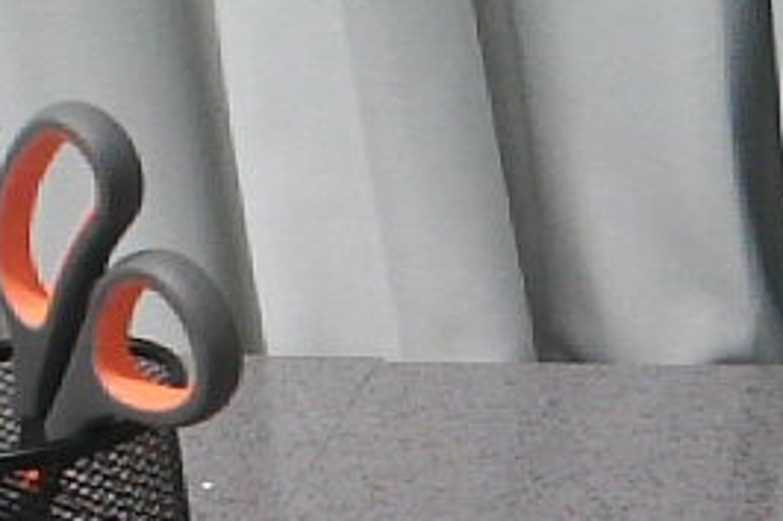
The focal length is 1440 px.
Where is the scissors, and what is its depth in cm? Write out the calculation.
Position in the image: (78, 378)
Edges: (84, 103), (133, 423)
Size in pixels = sqrt((133 - 84)^2 + (423 - 103)^2) = 324 px
True size: about 7.4 cm
Distance from the camera = focal length * true size / size in pixels = 1440 * 7.4 / 324 = 32.9 cm
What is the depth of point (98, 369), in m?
0.341
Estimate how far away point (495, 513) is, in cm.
51.3
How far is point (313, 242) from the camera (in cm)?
66.4
